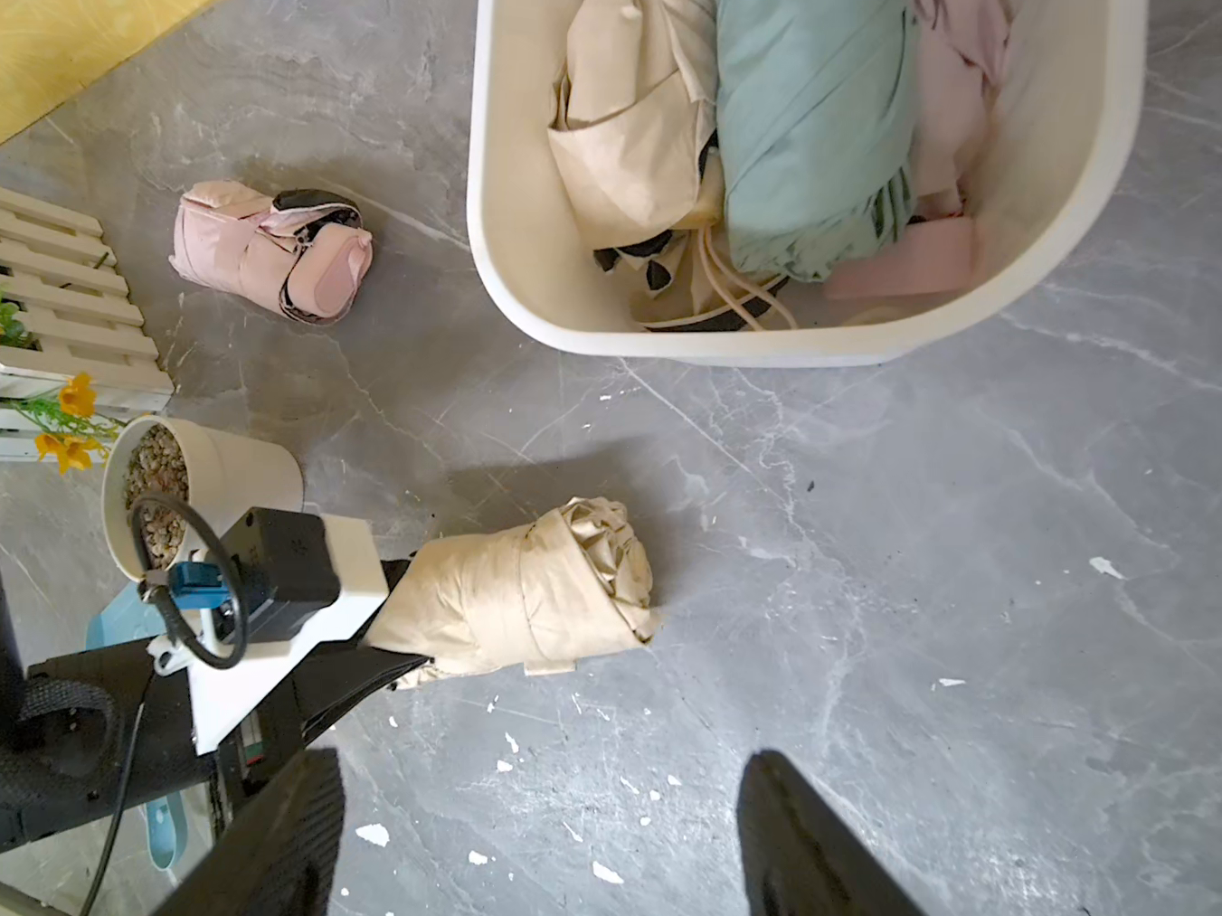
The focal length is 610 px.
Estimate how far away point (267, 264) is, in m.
0.372
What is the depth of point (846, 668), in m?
0.264
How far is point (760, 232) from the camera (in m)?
0.196
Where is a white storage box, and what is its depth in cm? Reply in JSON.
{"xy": [492, 172], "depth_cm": 20.3}
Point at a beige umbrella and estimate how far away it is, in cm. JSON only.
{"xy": [535, 590], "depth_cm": 27.2}
